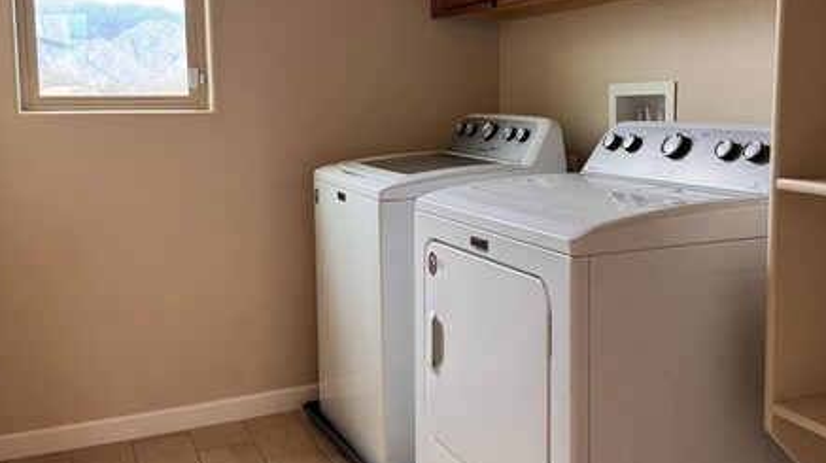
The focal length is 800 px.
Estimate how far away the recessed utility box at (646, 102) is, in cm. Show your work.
Edges: (608, 103), (676, 101)
True size ~ 20.8 cm
Size in pixels = sqrt((676 - 608)**2 + (103 - 101)**2) = 68 px
Depth = focal length * true size / size in pixels = 800 * 20.8 / 68 = 244.7 cm
